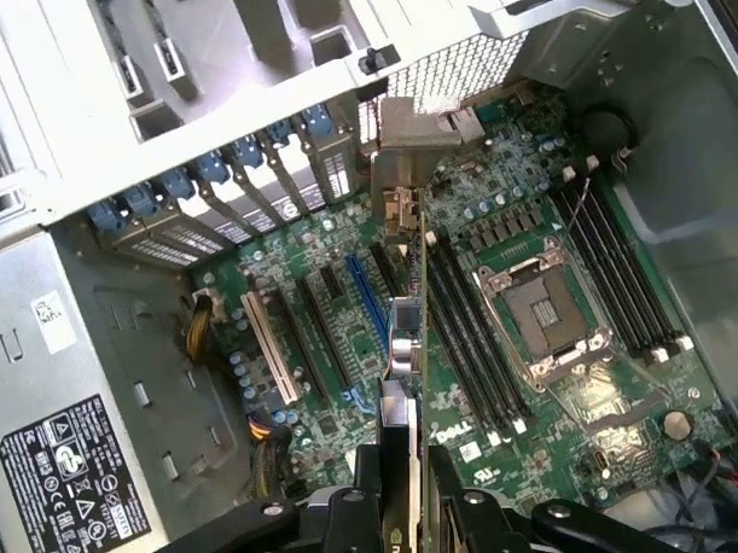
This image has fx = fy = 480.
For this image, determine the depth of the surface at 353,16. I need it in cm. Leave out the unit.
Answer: 40.8
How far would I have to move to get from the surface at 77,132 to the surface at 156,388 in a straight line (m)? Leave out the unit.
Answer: 0.275
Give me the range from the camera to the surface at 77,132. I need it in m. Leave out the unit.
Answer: 0.403
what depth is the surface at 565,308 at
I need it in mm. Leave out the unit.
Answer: 356
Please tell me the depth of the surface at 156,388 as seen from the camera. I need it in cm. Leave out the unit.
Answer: 25.2
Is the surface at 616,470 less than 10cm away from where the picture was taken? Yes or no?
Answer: No.
